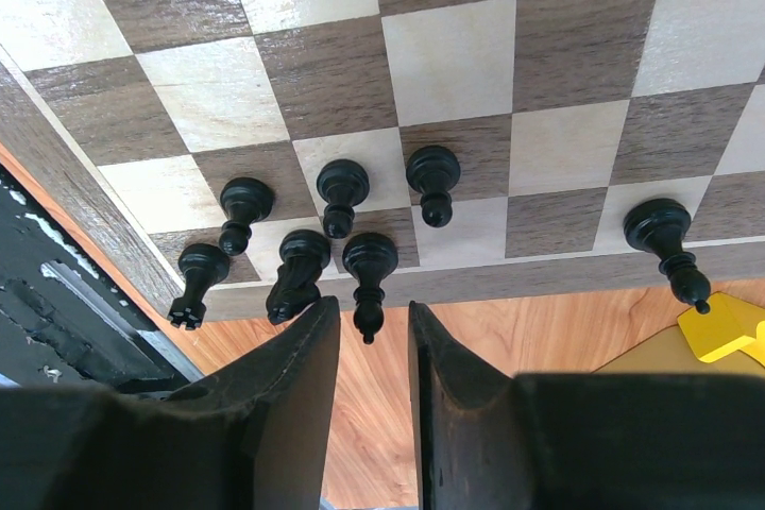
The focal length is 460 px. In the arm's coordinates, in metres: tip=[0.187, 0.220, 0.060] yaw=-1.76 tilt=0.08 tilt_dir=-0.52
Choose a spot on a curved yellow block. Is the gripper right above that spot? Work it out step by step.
Curved yellow block: at (740, 326)
Going straight down, the gripper lands at: (371, 307)
Error right in the image ≈ 0.164 m
Error up in the image ≈ -0.053 m
Image right, in the arm's axes = (cos(yaw), sin(yaw)) = (cos(-1.76), sin(-1.76)) = (-0.188, -0.982)
Image up, in the arm's axes = (-sin(yaw), cos(yaw)) = (0.982, -0.188)
Move = error right × image right + error up × image up = 0.164 × (-0.188, -0.982) + (-0.053) × (0.982, -0.188) = (-0.083, -0.151) m
Target = tip + move = (0.187, 0.220) + (-0.083, -0.151) = (0.104, 0.069) m
Length of the move = √((-0.083)² + (-0.151)²) = 0.172 m
Lined up (within 0.02 m)? 0.172 ≥ 0.02, so no
